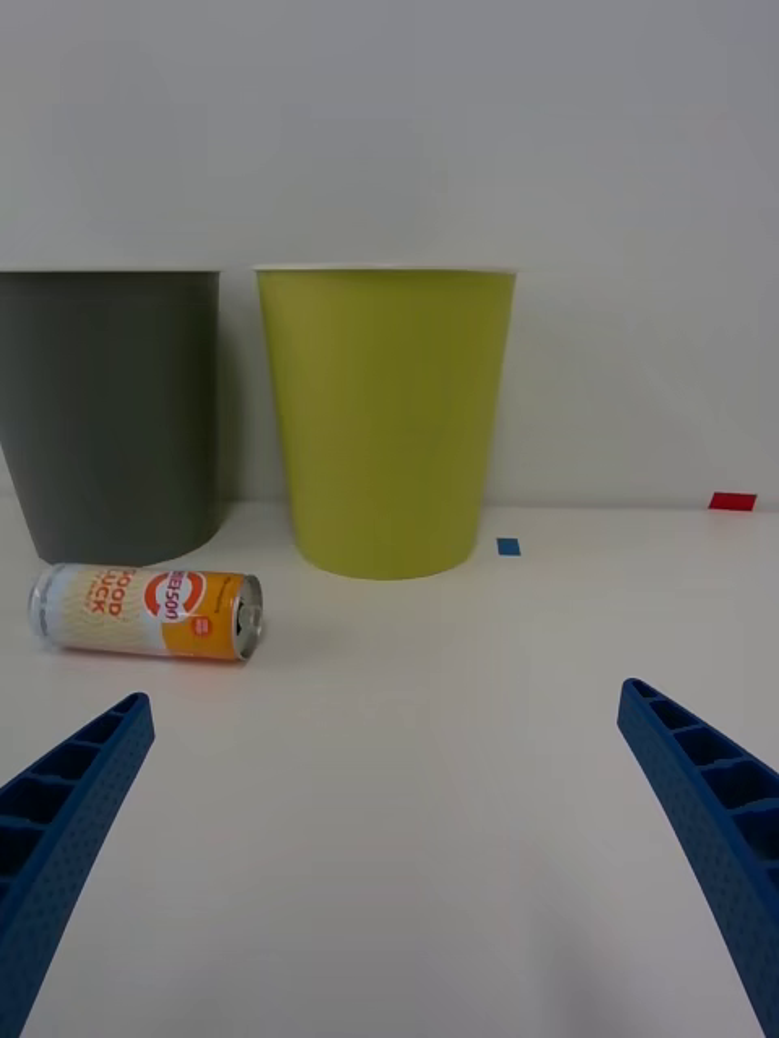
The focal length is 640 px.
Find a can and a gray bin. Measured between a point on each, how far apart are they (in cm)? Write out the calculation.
Can: at (145, 612), depth ~ 37.2 cm
Gray bin: at (114, 407), depth ~ 46.4 cm
Gap across the image ~ 14.8 cm
Depth gap = 46.4 - 37.2 = 9.2 cm
Distance = sqrt(gap across the image**2 + depth gap**2) = sqrt(14.8**2 + 9.2**2) = 17.4 cm
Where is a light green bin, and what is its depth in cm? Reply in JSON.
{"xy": [391, 414], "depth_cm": 44.7}
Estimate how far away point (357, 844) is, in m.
0.268
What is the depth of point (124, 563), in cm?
52.0
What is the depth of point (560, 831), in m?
0.275
